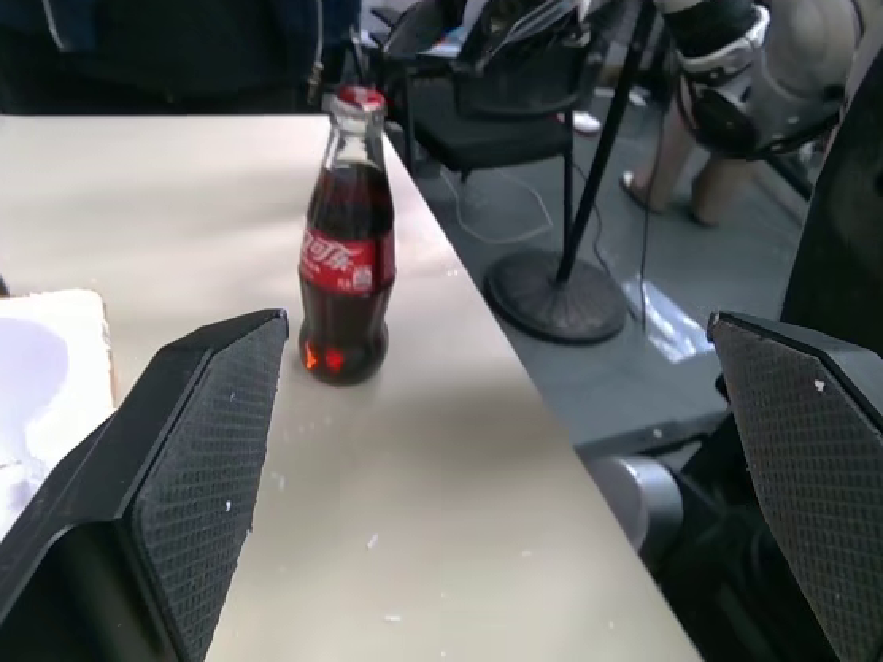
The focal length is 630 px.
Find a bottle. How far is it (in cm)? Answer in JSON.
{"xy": [348, 250], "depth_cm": 33.9}
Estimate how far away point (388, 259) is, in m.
0.355
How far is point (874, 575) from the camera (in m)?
0.065
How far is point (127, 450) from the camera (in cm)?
6.2
